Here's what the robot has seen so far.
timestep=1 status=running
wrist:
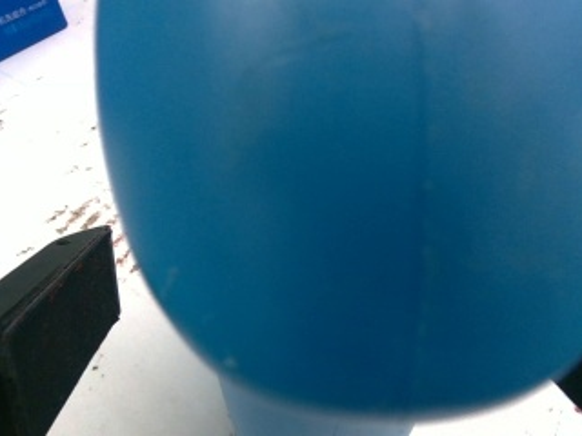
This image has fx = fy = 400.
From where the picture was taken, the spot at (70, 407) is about sixteen centimetres away.
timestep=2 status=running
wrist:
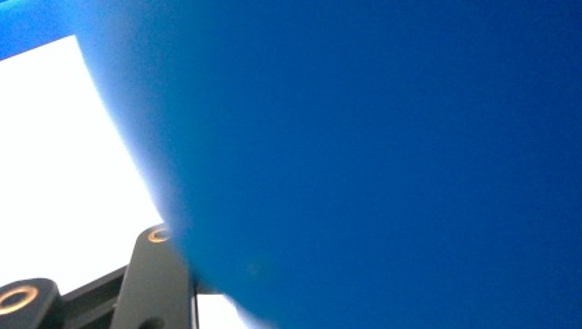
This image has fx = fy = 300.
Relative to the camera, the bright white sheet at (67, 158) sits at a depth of twenty centimetres.
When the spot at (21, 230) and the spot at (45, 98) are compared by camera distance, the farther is the spot at (45, 98).
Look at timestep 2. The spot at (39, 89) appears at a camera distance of twenty-six centimetres.
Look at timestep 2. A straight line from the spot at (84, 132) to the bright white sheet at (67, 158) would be three centimetres long.
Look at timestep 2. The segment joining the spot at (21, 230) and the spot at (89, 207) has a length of four centimetres.
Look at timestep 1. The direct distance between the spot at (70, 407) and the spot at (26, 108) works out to twenty-three centimetres.
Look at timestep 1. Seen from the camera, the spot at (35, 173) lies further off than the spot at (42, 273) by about seventeen centimetres.
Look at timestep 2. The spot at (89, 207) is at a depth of eighteen centimetres.
